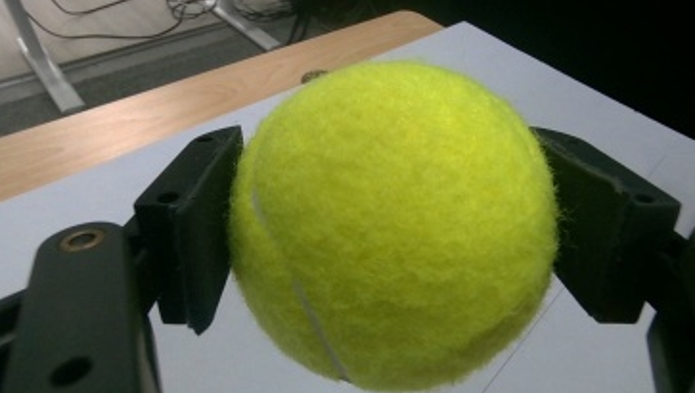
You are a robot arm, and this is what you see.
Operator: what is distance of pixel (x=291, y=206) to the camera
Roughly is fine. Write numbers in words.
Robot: seventy-seven millimetres
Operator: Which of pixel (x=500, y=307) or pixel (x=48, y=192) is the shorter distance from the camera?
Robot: pixel (x=500, y=307)
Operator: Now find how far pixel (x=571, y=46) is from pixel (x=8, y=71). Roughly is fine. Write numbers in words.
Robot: one thousand eight hundred fifty-three millimetres
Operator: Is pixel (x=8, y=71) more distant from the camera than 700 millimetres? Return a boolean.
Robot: true
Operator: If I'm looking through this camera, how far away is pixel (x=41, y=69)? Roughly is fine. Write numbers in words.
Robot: one thousand four hundred twenty-nine millimetres
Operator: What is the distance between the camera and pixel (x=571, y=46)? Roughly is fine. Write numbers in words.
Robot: one thousand one hundred twenty-two millimetres
